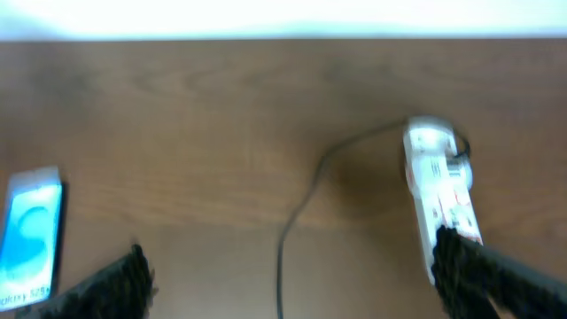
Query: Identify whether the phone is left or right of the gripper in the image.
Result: left
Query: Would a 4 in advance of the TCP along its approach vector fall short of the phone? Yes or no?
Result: Yes
